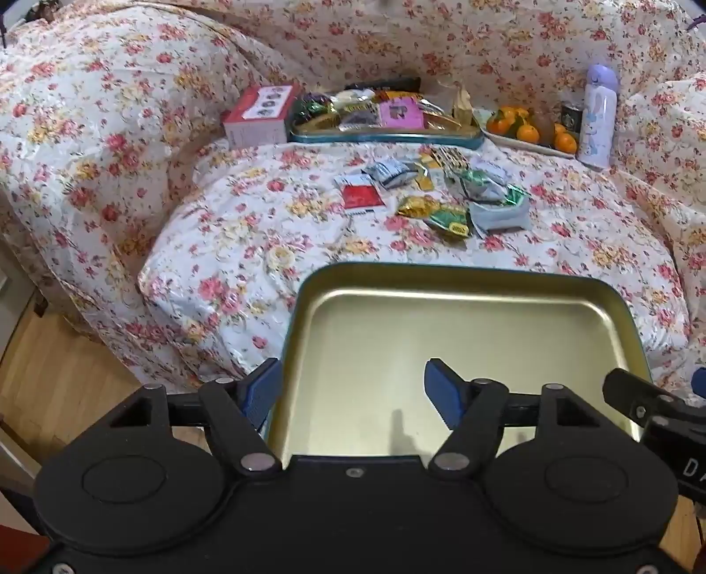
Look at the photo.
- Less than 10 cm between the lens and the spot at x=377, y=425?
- no
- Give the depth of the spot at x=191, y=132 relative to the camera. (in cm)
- 42 cm
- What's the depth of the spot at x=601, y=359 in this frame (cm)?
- 24 cm
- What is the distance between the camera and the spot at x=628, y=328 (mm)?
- 232 mm
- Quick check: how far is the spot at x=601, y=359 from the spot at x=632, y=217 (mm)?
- 292 mm
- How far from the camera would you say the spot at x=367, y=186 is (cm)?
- 39 cm
